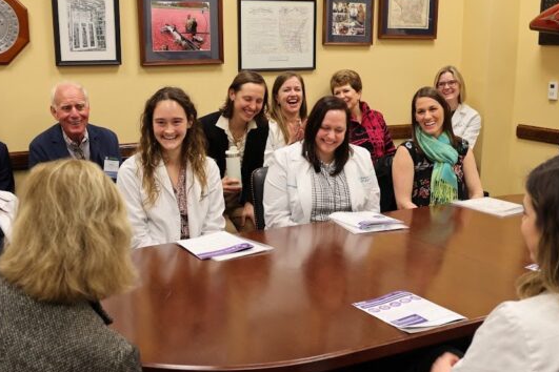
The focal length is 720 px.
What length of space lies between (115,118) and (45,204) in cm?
289

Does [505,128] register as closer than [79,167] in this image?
No

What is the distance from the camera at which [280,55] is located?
183 inches

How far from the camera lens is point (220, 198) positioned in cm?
314

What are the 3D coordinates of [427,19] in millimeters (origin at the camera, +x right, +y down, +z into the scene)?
(1031, -1149, 5124)

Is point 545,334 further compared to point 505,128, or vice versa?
point 505,128

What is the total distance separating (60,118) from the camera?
3.65 meters

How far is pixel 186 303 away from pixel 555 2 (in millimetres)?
3879

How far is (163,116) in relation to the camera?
9.64ft

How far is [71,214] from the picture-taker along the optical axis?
1368 mm

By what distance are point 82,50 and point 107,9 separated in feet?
0.87

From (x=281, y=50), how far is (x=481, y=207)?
73.2 inches

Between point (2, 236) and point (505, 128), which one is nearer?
point (2, 236)

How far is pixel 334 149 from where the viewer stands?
10.7ft

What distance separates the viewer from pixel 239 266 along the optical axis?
7.78 ft

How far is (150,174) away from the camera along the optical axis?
2.95 metres

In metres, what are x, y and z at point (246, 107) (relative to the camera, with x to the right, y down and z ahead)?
(-0.17, -0.42, 3.94)

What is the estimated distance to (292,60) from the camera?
184 inches

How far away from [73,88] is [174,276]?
1.72 m

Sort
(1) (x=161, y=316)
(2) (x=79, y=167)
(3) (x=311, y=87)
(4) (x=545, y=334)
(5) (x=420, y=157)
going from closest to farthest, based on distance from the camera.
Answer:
(4) (x=545, y=334) → (2) (x=79, y=167) → (1) (x=161, y=316) → (5) (x=420, y=157) → (3) (x=311, y=87)

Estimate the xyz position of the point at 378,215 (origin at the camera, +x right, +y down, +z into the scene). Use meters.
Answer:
(0.42, 0.13, 3.09)

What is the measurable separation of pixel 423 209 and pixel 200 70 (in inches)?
70.0

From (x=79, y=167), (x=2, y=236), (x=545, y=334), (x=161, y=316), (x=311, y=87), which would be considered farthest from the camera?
(x=311, y=87)
